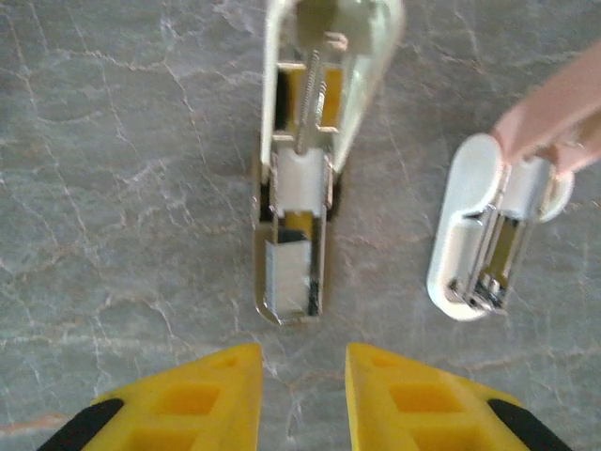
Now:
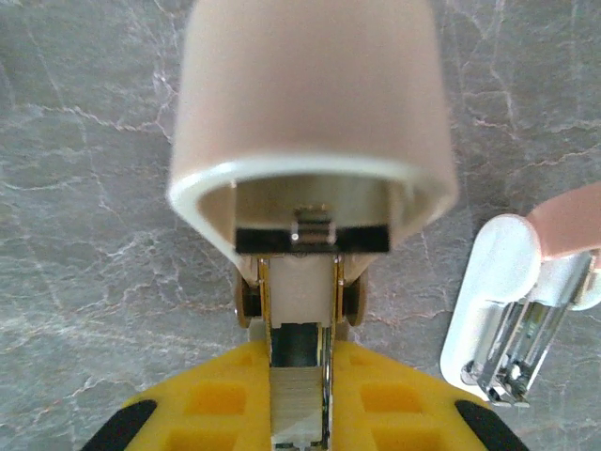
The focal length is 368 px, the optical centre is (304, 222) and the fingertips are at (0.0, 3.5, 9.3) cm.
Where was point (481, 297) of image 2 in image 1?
[458, 213]
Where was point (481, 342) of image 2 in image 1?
[461, 260]
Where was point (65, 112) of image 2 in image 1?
[88, 55]
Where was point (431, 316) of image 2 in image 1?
[415, 240]
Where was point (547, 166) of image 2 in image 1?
[514, 98]
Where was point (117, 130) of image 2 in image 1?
[131, 70]
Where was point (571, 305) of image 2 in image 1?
[538, 215]
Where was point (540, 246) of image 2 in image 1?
[502, 153]
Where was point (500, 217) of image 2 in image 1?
[470, 137]
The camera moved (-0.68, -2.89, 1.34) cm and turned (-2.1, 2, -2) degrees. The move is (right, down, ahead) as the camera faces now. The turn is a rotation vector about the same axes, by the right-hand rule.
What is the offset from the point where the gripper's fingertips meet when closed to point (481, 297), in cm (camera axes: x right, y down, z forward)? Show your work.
In image 1: (458, 213)
Lens distortion: small
Without the rotation = (458, 213) rotated by (2.1, -2, 2) degrees = (444, 205)
Parallax in y = 205 - 297 = -92 px
Pixels from centre = 205 - 222 = -17 px
Depth = (focal length * move down - pixels from centre * move ahead) / parallax = (368 * (-2.89) - (-17) * 1.34) / (-92) = (-1063.52 - (-22.78)) / (-92) = -1040.74 / (-92) = 11.3 cm
Right of the camera = (x - centre x) * depth / focal length = (481 - 304) * 11.3 / 368 = 5.4 cm
Down from the camera = (y - centre y) * depth / focal length = (297 - 222) * 11.3 / 368 = 2.3 cm
Offset = (right, down, depth) - fingertips = (5.4, 2.3, 11.3) - (0.0, 3.5, 9.3) = (5.4, -1.2, 2.0) cm
Between the fingers? no
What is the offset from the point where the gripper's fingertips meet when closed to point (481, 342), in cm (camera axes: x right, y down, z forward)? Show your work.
In image 1: (461, 260)
Lens distortion: small
Without the rotation = (461, 260) rotated by (2.1, -2, 2) degrees = (444, 251)
Parallax in y = 251 - 342 = -91 px
Pixels from centre = 251 - 222 = 29 px
Depth = (focal length * move down - pixels from centre * move ahead) / parallax = (368 * (-2.89) - 29 * 1.34) / (-91) = (-1063.52 - 38.86) / (-91) = -1102.38 / (-91) = 12.1 cm
Right of the camera = (x - centre x) * depth / focal length = (481 - 304) * 12.1 / 368 = 5.8 cm
Down from the camera = (y - centre y) * depth / focal length = (342 - 222) * 12.1 / 368 = 3.9 cm
Offset = (right, down, depth) - fingertips = (5.8, 3.9, 12.1) - (0.0, 3.5, 9.3) = (5.8, 0.4, 2.8) cm
Between the fingers? no
